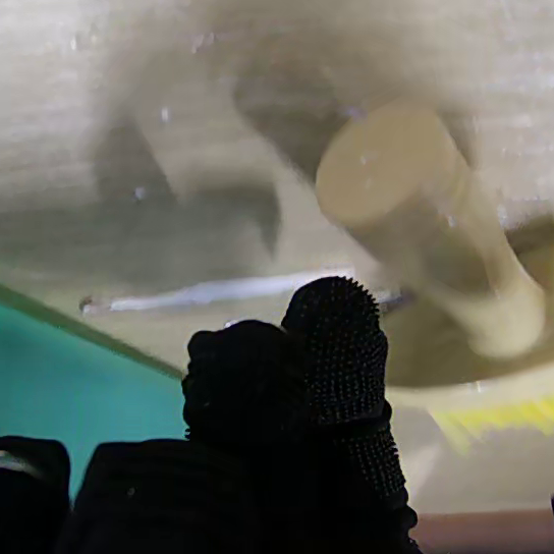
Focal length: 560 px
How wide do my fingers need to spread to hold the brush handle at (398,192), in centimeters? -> ~1.9 centimeters
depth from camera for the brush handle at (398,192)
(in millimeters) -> ~79 millimeters
